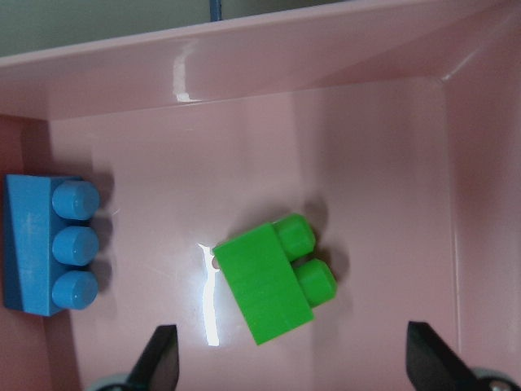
Input: What's the gripper-frame vertical offset between the gripper's line and the green block at [273, 276], in centimeters?
Output: From the hand camera's perspective, the green block at [273, 276] is offset from the gripper centerline by 0.2 cm up.
Input: Still short of the green block at [273, 276] after the jaws advance 9 cm straight ahead?
Output: nope
